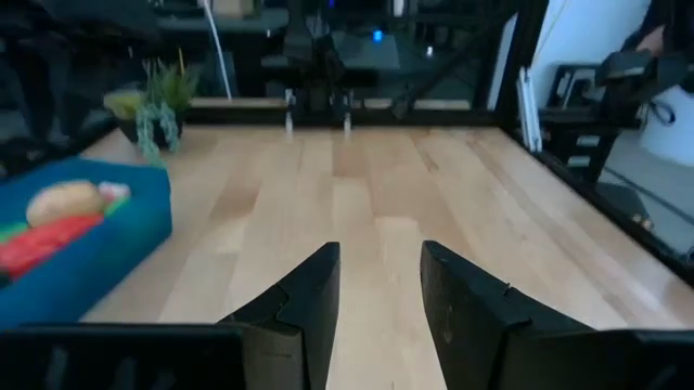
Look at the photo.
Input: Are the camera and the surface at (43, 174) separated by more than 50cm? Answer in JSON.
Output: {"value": false}
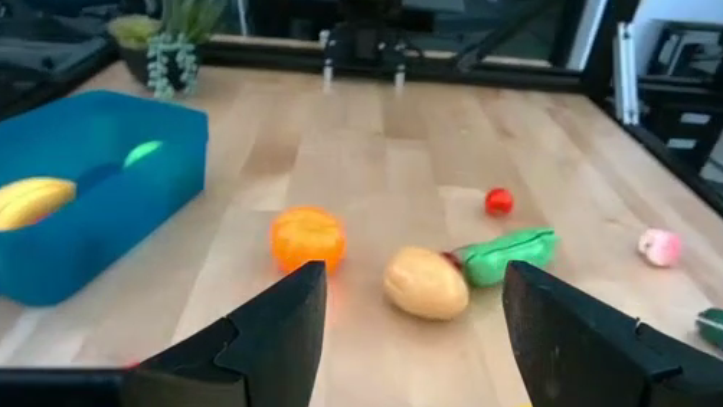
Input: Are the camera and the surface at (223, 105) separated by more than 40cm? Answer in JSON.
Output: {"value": true}
